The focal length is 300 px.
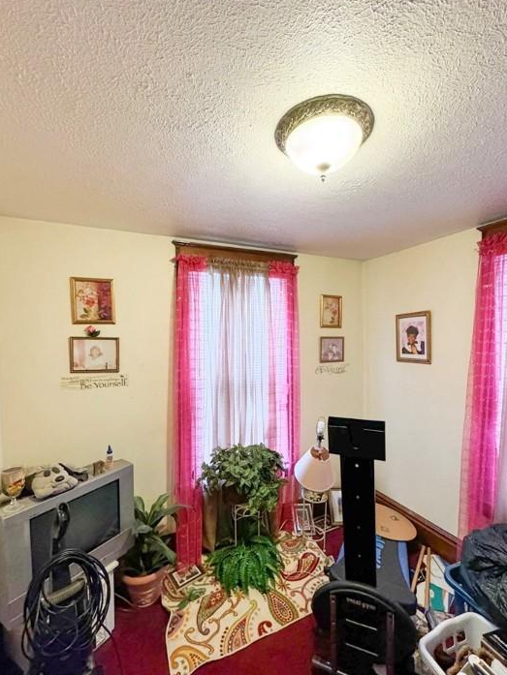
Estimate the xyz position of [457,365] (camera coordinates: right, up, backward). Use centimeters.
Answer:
(153, -22, -220)

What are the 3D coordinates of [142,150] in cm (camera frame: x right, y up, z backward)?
(-45, 75, -125)

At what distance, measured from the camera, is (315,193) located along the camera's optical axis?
1.62 metres

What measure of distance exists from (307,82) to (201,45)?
1.05 feet

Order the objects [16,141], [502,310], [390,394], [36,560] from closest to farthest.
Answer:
[16,141] → [36,560] → [502,310] → [390,394]

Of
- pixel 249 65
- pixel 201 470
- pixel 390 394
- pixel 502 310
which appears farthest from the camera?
pixel 390 394

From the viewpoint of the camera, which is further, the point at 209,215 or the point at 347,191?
the point at 209,215

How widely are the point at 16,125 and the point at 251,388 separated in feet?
6.60

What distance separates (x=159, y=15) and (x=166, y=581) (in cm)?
280

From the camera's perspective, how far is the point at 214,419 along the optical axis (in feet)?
7.77

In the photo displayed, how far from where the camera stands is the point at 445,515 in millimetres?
2224

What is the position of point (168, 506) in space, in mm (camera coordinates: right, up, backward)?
(-651, -1309, -2251)

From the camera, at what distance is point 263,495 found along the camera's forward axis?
2.09m

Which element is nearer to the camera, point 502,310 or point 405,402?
point 502,310

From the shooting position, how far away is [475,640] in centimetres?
137

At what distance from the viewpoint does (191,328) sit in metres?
2.30

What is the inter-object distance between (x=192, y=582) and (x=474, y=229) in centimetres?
315

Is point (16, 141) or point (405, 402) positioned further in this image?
point (405, 402)

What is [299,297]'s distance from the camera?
277 centimetres

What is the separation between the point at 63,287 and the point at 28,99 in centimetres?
127

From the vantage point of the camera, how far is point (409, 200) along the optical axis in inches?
67.1

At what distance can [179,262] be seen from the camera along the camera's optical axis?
2290 mm

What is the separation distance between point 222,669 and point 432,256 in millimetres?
2976
